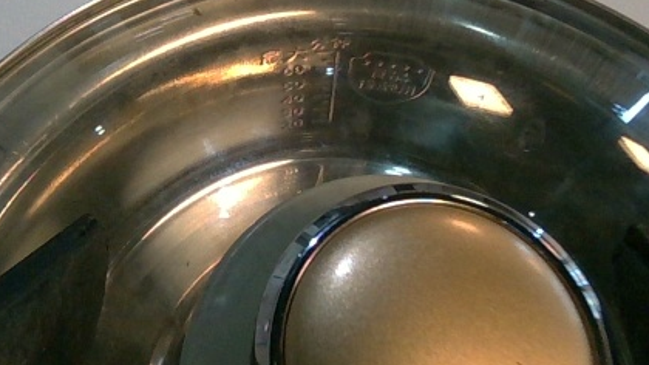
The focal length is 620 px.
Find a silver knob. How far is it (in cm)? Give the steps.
Location: (442, 342)
Opposite edges: (257, 328), (601, 328)
Span in pixels = 601 - 257 = 344 px
Real span ≈ 4.5 cm
Distance from the camera = focal length × real span / span in pixels = 620 × 4.5 / 344 = 8.1 cm
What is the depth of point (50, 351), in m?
0.082
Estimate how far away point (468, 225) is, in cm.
8.3
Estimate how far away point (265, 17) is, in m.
0.175
